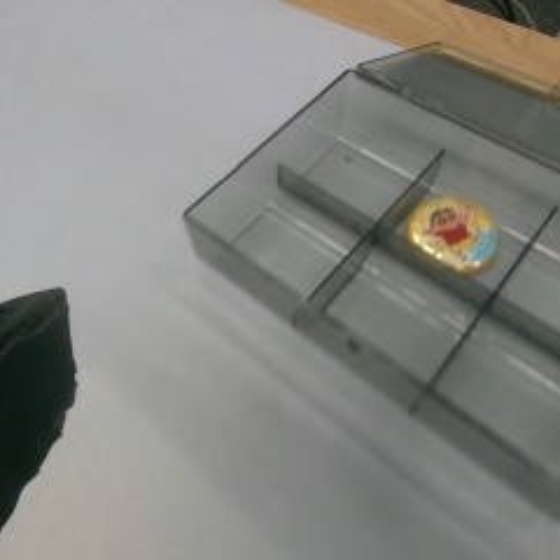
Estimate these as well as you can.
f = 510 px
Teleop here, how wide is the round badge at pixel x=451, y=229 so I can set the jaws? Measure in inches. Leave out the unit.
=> 1.7
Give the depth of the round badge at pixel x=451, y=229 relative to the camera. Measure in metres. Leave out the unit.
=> 0.253
